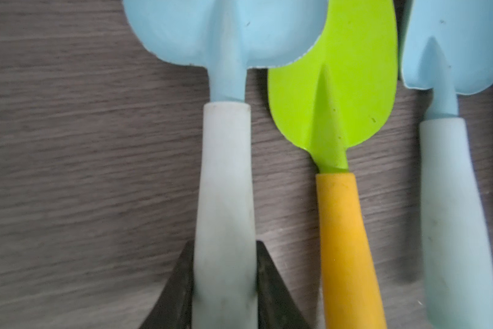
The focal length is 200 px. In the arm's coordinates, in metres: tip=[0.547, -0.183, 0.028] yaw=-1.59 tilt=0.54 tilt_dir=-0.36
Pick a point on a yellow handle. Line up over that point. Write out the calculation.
Yellow handle: at (353, 302)
Spot straight below the gripper: (221, 254)
Gap right in the picture ≈ 0.048 m
Gap up in the picture ≈ -0.012 m
Picture right, in the arm's axes = (cos(yaw), sin(yaw)) = (cos(-1.59), sin(-1.59)) = (-0.019, -1.000)
Picture up, in the arm's axes = (-sin(yaw), cos(yaw)) = (1.000, -0.019)
Move = gap right × picture right + gap up × picture up = 0.048 × (-0.019, -1.000) + (-0.012) × (1.000, -0.019) = (-0.013, -0.048) m
New position = tip + move = (0.547, -0.183) + (-0.013, -0.048) = (0.534, -0.231) m
Length of the move = √((-0.013)² + (-0.048)²) = 0.050 m
Already lined up (within 0.02 m)? 0.050 ≥ 0.02, so no
